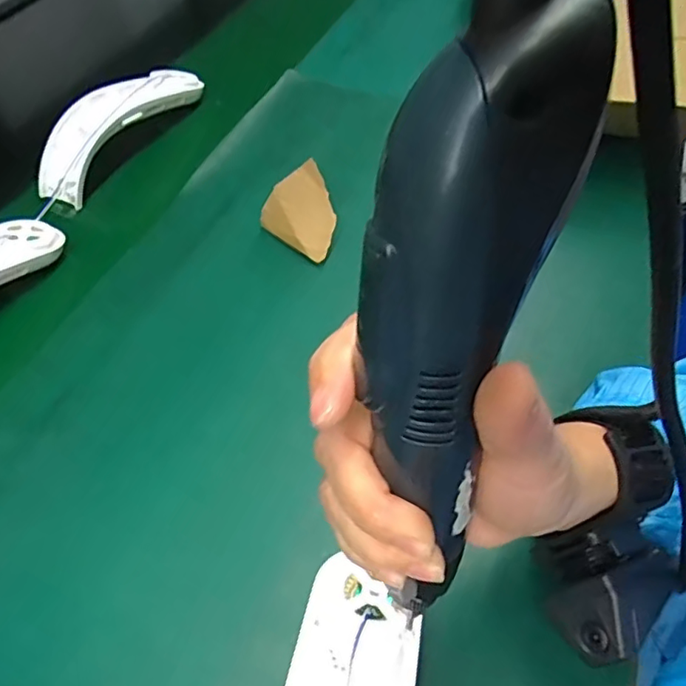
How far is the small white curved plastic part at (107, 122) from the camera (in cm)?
52.8
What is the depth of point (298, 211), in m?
0.435
